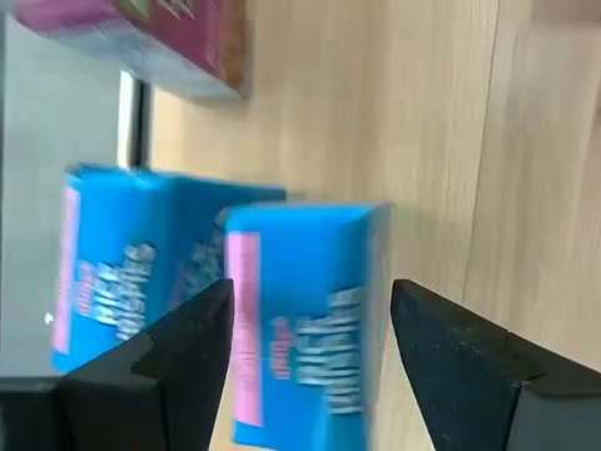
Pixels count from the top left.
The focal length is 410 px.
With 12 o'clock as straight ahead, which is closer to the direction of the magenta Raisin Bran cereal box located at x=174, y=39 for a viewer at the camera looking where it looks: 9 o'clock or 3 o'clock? 9 o'clock.
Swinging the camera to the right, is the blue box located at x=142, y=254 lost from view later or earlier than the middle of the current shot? Earlier.
